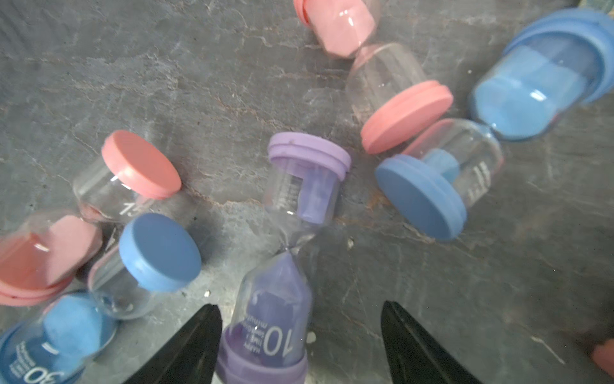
### What's the distance from my viewpoint to point [383, 276]?
I'd say 11.9 centimetres.

### What's the distance from my viewpoint to point [97, 125]?
I'd say 17.0 centimetres.

### What's the distance from my viewpoint to point [371, 345]?
I'd say 11.4 centimetres.

### What's the distance from my viewpoint to point [53, 316]?
I'd say 11.2 centimetres.

